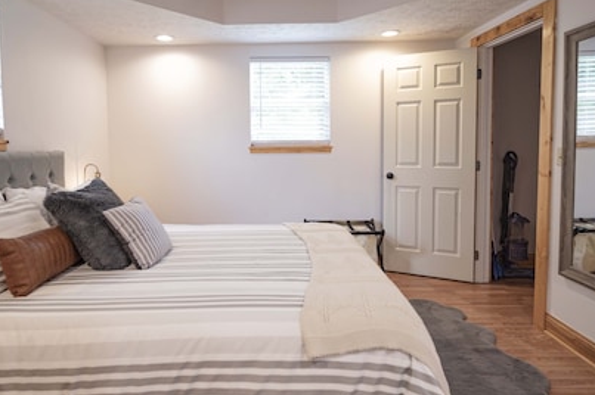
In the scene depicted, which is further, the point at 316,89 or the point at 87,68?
the point at 316,89

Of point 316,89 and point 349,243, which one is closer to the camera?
point 349,243

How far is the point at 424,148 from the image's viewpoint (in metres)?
3.40

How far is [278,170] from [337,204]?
681 millimetres

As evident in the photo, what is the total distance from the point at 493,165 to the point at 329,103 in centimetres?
174

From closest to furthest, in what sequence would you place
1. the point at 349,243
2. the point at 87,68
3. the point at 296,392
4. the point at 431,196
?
the point at 296,392, the point at 349,243, the point at 87,68, the point at 431,196

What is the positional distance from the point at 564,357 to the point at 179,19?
11.1 ft

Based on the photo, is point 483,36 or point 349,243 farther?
point 483,36

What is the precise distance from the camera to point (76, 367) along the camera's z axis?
1.19 metres

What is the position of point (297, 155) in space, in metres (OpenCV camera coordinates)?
(-0.02, -0.44, 3.58)

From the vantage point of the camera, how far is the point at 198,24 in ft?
8.93

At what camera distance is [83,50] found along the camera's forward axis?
2.84 meters

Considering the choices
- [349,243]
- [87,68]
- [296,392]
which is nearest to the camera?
[296,392]

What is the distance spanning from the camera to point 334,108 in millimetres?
3524

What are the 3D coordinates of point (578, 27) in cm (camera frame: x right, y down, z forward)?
(164, -102, 218)

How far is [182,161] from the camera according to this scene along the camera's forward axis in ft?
11.5

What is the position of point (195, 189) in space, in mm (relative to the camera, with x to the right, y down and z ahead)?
(-1035, -100, 3549)

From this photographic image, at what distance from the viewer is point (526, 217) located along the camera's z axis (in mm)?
3825

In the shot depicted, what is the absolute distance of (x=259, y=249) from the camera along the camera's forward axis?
78.7 inches

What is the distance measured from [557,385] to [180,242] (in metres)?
2.15

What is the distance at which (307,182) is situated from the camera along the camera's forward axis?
3626 mm

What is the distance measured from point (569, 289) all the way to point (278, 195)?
2.29 meters

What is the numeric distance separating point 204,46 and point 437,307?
3.03 metres
